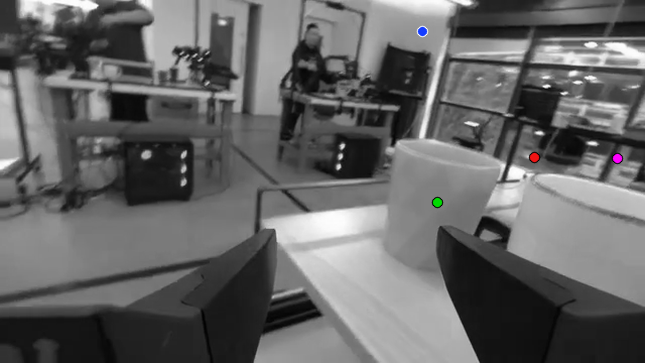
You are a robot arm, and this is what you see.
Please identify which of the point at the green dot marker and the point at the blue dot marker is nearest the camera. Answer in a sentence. Pretty sure it's the point at the green dot marker.
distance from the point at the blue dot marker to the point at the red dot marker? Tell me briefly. Around 2.30 m, point to point.
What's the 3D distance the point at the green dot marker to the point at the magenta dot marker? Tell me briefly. Around 4.58 m.
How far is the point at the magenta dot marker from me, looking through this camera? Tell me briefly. About 3.58 m.
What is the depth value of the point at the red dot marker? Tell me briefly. 4.24 m.
